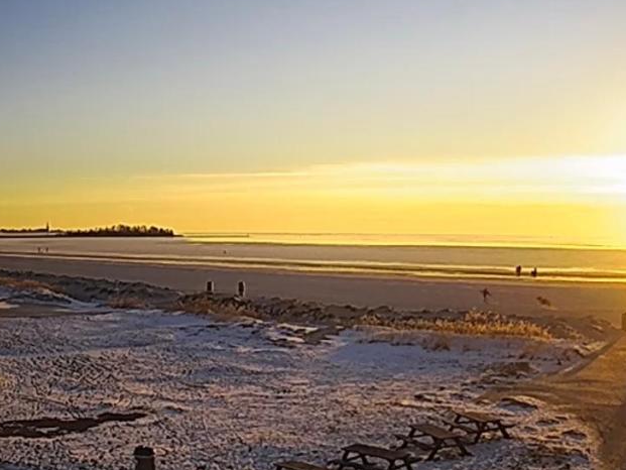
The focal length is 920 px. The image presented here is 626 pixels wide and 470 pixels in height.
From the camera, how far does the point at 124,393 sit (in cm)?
1910

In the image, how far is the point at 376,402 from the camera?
58.4 feet

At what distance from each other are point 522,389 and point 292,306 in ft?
64.4

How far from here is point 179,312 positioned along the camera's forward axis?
32.9 m

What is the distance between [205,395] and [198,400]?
0.54 metres

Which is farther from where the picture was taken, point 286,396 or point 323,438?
point 286,396

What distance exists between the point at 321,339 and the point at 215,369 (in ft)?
17.3

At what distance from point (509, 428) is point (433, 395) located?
10.6 feet

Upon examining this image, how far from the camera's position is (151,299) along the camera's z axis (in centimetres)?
4102

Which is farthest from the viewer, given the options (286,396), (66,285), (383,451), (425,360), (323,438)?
(66,285)

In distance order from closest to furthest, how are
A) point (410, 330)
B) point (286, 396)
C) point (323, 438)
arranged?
point (323, 438)
point (286, 396)
point (410, 330)

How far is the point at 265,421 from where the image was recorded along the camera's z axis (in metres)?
16.3

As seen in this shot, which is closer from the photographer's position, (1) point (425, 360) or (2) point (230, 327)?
(1) point (425, 360)

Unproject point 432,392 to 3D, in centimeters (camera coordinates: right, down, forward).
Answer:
(246, 324, 1882)

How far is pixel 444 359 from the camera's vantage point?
898 inches

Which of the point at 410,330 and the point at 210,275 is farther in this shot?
the point at 210,275

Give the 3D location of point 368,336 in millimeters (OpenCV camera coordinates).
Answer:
(1586, 2914, 26328)

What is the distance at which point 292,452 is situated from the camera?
14.0 meters

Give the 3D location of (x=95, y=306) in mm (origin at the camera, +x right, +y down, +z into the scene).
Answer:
(-9000, 2944, 37665)

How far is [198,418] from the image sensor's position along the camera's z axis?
16.6 meters

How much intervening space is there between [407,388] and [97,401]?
21.1ft

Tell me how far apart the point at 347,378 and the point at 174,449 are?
707cm

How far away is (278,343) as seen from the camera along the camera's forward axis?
25.7 m
